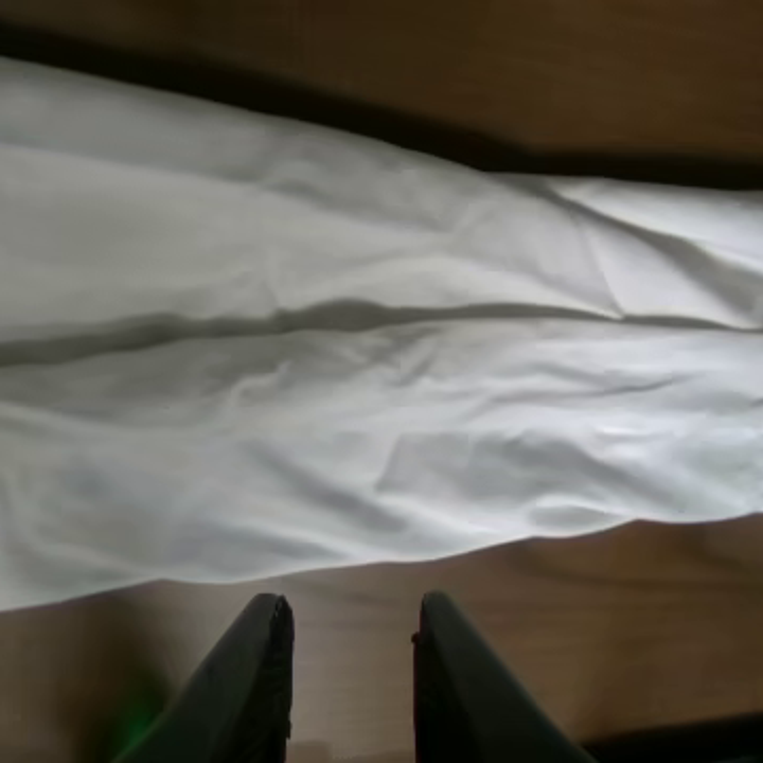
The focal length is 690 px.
Would you say the white cloth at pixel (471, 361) is left or right of the gripper?
Answer:
Right.
What is the distance between the camera and the white cloth?
Answer:
Approximately 20.8 cm.
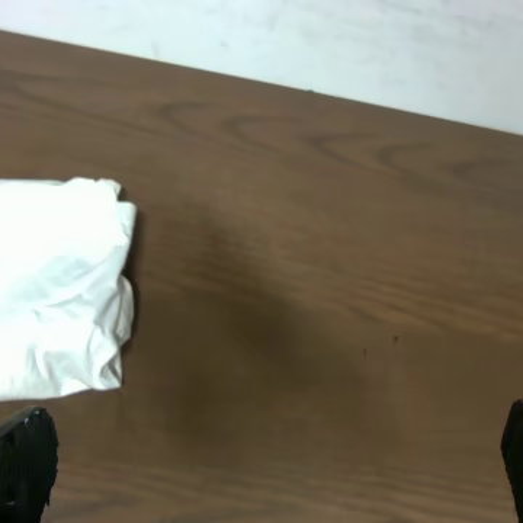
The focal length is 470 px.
Would you say the white cloth at pixel (10, 331) is left or right of the gripper?
Answer:
Left.
What is the distance between the camera and the white cloth at pixel (10, 331)?
Answer:
Approximately 34.7 cm.
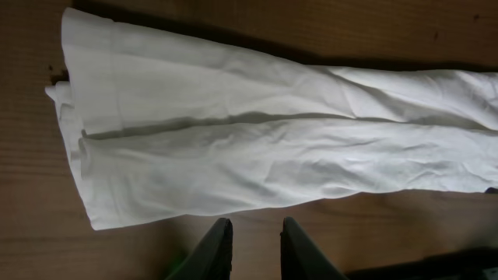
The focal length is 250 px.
Would you say the white cloth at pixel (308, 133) is left or right of the gripper?
Answer:
Right.
What is the distance between the camera and the white cloth?
Answer:
Approximately 21.0 cm.
